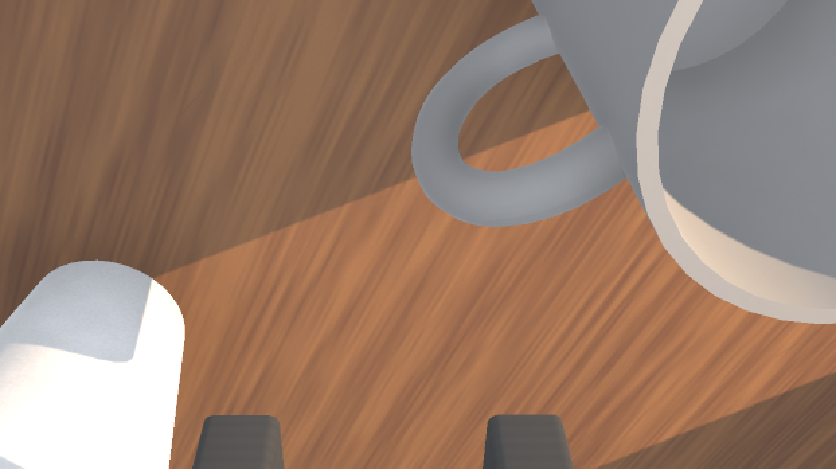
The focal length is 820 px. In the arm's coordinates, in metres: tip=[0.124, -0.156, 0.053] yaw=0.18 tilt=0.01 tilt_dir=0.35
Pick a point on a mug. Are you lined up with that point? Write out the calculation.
Mug: pixel (753, 136)
Where the gripper would land: (379, 109)
Error right in the image ≈ 0.084 m
Error up in the image ≈ 0.014 m (as if seen from straight overhead; perspective puts the point's pixel below the landing spot)
Image right, in the arm's axes = (cos(yaw), sin(yaw)) = (cos(0.18), sin(0.18)) = (0.984, 0.179)
Image up, in the arm's axes = (-sin(yaw), cos(yaw)) = (-0.179, 0.984)
Move = error right × image right + error up × image up = 0.084 × (0.984, 0.179) + 0.014 × (-0.179, 0.984) = (0.080, 0.029) m
Goal = tip + move = (0.124, -0.156) + (0.080, 0.029) = (0.204, -0.127) m
Distance to move = √(0.080² + 0.029²) = 0.085 m
Lined up (within 0.02 m)? 0.085 ≥ 0.02, so no
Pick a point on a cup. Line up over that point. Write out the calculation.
Cup: pixel (42, 433)
Where the gripper would land: (379, 109)
Error right in the image ≈ -0.077 m
Error up in the image ≈ -0.044 m
Image right, in the arm's axes = (cos(yaw), sin(yaw)) = (cos(0.18), sin(0.18)) = (0.984, 0.179)
Image up, in the arm's axes = (-sin(yaw), cos(yaw)) = (-0.179, 0.984)
Move = error right × image right + error up × image up = -0.077 × (0.984, 0.179) + (-0.044) × (-0.179, 0.984) = (-0.068, -0.057) m
Goal = tip + move = (0.124, -0.156) + (-0.068, -0.057) = (0.056, -0.213) m
Distance to move = √((-0.068)² + (-0.057)²) = 0.089 m
Lined up already (within 0.02 m)? 0.089 ≥ 0.02, so no
